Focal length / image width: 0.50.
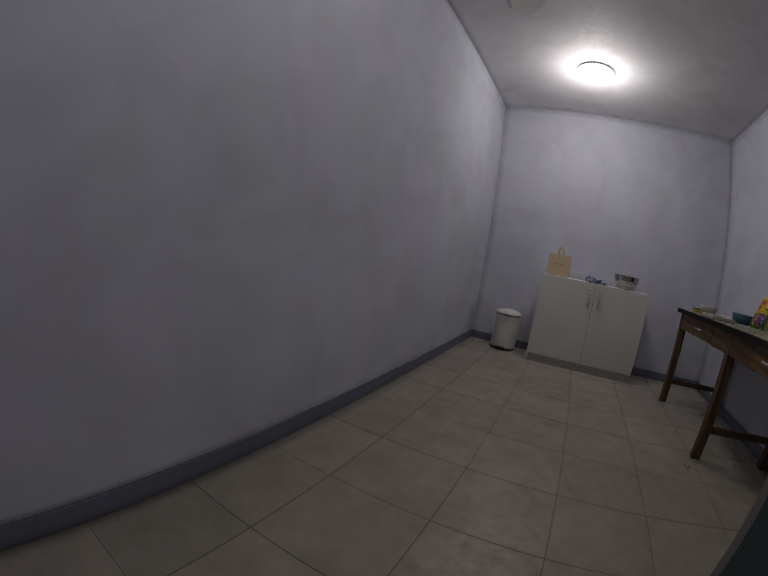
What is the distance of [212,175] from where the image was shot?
96.8cm

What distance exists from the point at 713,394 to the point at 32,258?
2.765m

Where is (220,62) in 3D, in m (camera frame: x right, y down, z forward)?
(-0.456, -0.629, 0.876)

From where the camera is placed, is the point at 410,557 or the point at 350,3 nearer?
the point at 410,557

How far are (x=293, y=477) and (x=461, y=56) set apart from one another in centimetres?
272.3

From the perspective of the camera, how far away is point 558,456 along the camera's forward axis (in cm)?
157.9

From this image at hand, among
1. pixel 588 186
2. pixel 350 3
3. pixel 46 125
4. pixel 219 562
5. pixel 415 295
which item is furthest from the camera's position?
pixel 588 186

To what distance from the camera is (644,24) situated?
1.586m

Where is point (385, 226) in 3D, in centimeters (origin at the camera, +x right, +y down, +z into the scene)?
(0.7, -30.6, 189.7)

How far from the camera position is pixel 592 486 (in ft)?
4.321

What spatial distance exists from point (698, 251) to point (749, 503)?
2.594 m

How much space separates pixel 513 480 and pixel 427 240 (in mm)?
1524

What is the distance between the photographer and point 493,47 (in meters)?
2.492

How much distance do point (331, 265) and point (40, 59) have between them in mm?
1266

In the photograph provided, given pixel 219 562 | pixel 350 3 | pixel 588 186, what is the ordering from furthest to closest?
pixel 588 186
pixel 350 3
pixel 219 562

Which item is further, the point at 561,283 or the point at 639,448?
the point at 561,283

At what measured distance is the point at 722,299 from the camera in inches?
102.89

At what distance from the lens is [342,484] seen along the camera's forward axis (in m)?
1.229

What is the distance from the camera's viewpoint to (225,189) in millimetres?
1021

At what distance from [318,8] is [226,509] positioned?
67.45 inches

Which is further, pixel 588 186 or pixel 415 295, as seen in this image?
pixel 588 186

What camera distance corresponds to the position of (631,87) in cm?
242.2

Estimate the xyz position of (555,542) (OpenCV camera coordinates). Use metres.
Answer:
(0.564, 0.837, 0.982)
